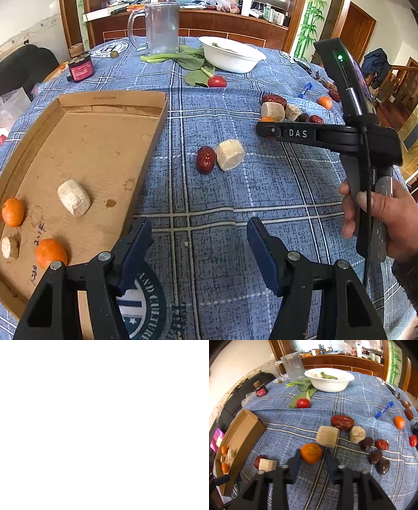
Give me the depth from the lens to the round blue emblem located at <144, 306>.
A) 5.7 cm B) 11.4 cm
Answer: B
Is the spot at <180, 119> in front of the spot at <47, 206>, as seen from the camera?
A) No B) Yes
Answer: A
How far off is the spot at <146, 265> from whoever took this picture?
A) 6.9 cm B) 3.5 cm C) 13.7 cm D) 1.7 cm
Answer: C
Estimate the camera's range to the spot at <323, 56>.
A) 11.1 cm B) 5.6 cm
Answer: A
